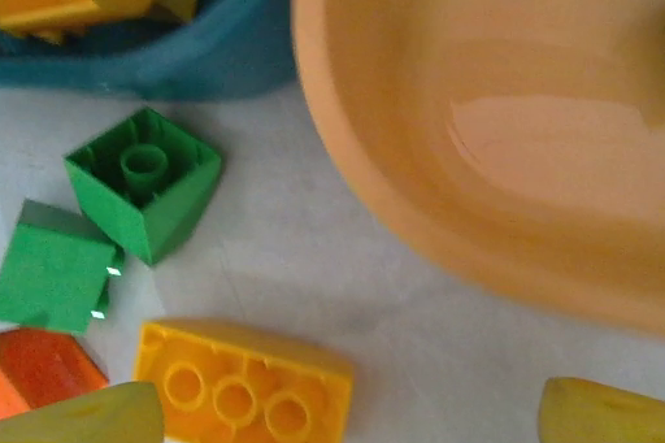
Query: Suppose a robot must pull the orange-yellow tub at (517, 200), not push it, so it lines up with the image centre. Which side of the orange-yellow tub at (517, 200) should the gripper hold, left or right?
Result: left
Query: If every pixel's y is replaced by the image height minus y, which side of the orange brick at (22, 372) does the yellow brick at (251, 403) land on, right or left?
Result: right
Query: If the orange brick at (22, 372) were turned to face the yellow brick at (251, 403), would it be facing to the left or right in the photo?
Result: right
